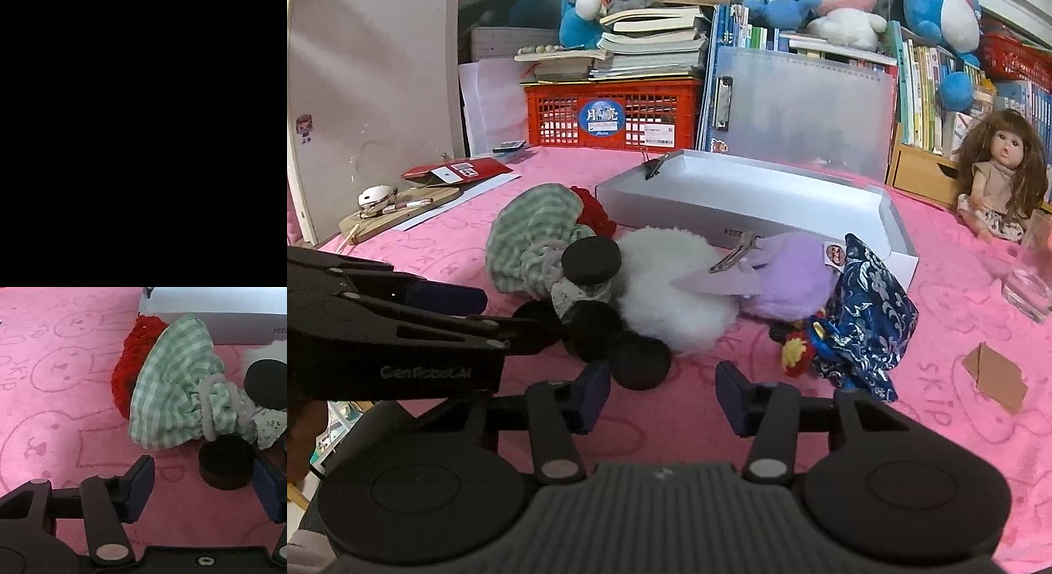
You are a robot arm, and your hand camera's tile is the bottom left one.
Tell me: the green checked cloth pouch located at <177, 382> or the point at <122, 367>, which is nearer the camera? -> Between the green checked cloth pouch located at <177, 382> and the point at <122, 367>, the one more in the foreground is the green checked cloth pouch located at <177, 382>.
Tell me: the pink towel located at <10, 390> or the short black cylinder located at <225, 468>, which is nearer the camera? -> Between the pink towel located at <10, 390> and the short black cylinder located at <225, 468>, the one that comes first in depth is the short black cylinder.
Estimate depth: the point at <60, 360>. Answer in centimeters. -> Looking through the camera, the point at <60, 360> is about 29.4 centimeters away.
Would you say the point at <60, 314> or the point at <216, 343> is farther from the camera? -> Comparing the point at <60, 314> with the point at <216, 343>, the object at greater depth is the point at <60, 314>.
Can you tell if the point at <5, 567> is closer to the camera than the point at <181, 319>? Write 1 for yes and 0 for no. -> 1
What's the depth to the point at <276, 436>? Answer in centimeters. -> From the viewpoint of this photo, the point at <276, 436> is 16.0 centimeters away.
